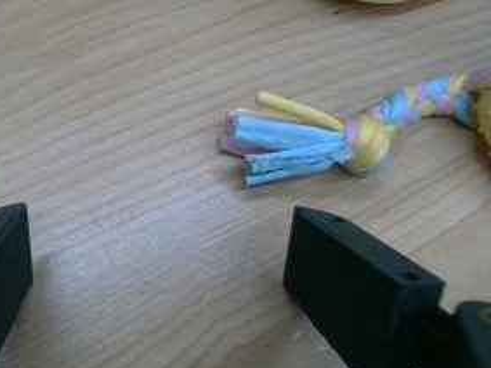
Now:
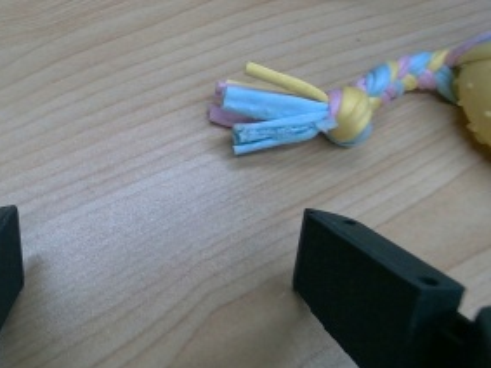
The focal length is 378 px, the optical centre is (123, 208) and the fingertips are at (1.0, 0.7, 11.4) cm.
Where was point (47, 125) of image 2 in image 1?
[53, 155]
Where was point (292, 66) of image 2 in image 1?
[303, 91]
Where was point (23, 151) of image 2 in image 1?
[28, 182]
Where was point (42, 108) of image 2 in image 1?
[47, 136]
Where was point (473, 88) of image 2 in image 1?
out of view
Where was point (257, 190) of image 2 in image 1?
[271, 222]
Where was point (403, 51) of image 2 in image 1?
[417, 74]
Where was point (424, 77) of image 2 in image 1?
[441, 102]
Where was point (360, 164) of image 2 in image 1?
[377, 194]
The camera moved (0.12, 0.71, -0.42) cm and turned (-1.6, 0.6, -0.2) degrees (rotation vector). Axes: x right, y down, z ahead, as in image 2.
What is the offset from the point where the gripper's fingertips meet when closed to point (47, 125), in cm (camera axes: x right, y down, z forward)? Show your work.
Same point in image 1: (53, 155)
Lens distortion: small
With the camera's turn undone = (53, 155) rotated by (1.6, -0.6, 0.2) degrees = (49, 144)
Disparity in y = 144 − 125 = 19 px
Pixels from centre = 144 − 208 = -64 px
Depth = (focal length × move down − pixels from centre × move ahead) / disparity = (378 × 0.71 − (-64) × (-0.42)) / 19 = (268.38 − 26.88) / 19 = 241.5 / 19 = 12.7 cm
Right of the camera = (x − centre x) × depth / focal length = (47 − 123) × 12.7 / 378 = -2.6 cm
Down from the camera = (y − centre y) × depth / focal length = (125 − 208) × 12.7 / 378 = -2.8 cm
From the fingertips = (right, down, depth) − fingertips = (-2.6, -2.8, 12.7) − (1.0, 0.7, 11.4) = (-3.6, -3.5, 1.3) cm
Between the fingers? no
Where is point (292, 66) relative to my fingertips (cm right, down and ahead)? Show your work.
Same point in image 1: (303, 91)
Lens distortion: small
With the camera's turn undone = (303, 91) rotated by (1.6, -0.6, 0.2) degrees = (300, 81)
Disparity in y = 81 − 66 = 15 px
Pixels from centre = 81 − 208 = -127 px
Depth = (focal length × move down − pixels from centre × move ahead) / disparity = (378 × 0.71 − (-127) × (-0.42)) / 15 = (268.38 − 53.34) / 15 = 215.04 / 15 = 14.3 cm
Right of the camera = (x − centre x) × depth / focal length = (292 − 123) × 14.3 / 378 = 6.4 cm
Down from the camera = (y − centre y) × depth / focal length = (66 − 208) × 14.3 / 378 = -5.4 cm
From the fingertips = (right, down, depth) − fingertips = (6.4, -5.4, 14.3) − (1.0, 0.7, 11.4) = (5.4, -6.1, 2.9) cm
Between the fingers? no
